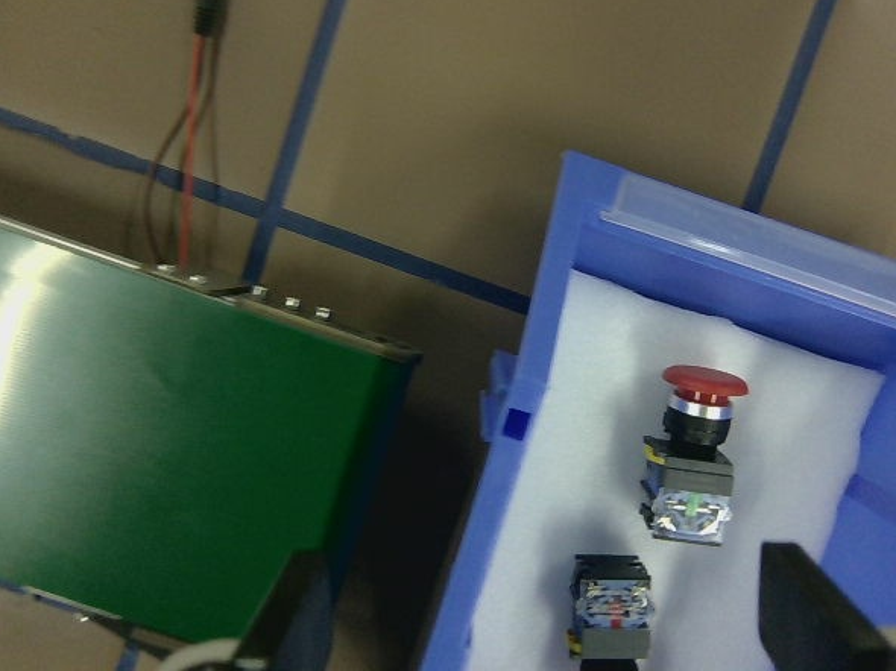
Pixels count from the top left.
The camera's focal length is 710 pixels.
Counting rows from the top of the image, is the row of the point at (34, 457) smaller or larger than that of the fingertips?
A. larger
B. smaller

B

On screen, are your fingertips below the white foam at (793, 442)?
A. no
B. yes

B

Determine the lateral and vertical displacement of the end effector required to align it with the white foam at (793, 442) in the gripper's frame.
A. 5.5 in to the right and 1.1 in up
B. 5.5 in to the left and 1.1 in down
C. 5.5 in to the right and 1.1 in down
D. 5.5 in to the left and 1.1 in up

C

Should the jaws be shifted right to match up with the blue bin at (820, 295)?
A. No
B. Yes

B

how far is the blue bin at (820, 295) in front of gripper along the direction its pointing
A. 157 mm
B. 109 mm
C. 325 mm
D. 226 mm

A

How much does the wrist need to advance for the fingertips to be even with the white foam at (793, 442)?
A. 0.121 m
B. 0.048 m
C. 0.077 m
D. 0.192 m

D

